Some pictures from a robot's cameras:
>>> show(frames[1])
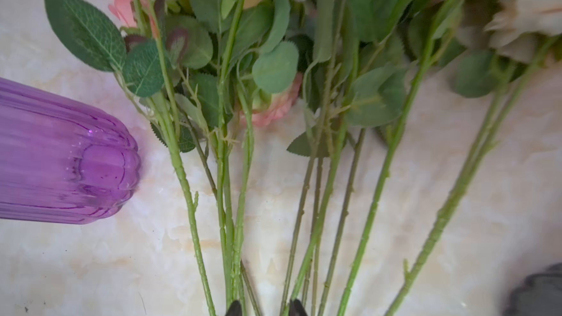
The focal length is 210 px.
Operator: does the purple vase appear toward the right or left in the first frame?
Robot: left
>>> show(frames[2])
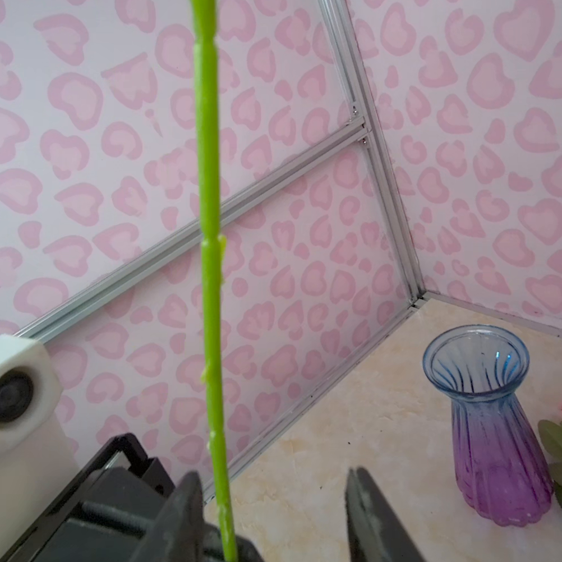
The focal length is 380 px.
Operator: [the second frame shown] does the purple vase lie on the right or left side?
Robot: right
